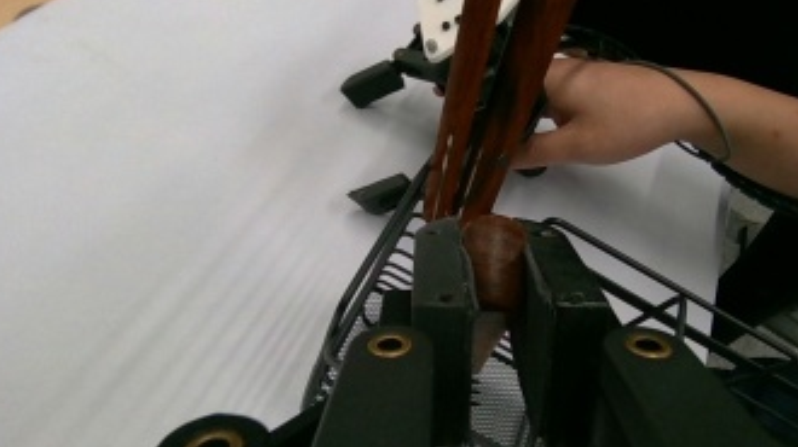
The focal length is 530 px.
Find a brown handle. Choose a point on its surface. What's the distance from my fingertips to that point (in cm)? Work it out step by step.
Where the fingertips would meet: pixel (485, 269), depth ≈ 11.4 cm
Brown handle: pixel (545, 6), depth ≈ 14.0 cm
Ahead = object depth - fingertip depth = 14.0 - 11.4 = 2.6 cm
Right of the fingertips ≈ 1.8 cm
Down from the fingertips ≈ -6.9 cm
Straight-line distance = sqrt(ahead^2 + right^2 + down^2) = sqrt(2.6^2 + 1.8^2 + (-6.9)^2) = 7.6 cm
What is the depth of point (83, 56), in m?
0.324
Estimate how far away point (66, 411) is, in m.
0.238
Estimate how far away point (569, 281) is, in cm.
8.4
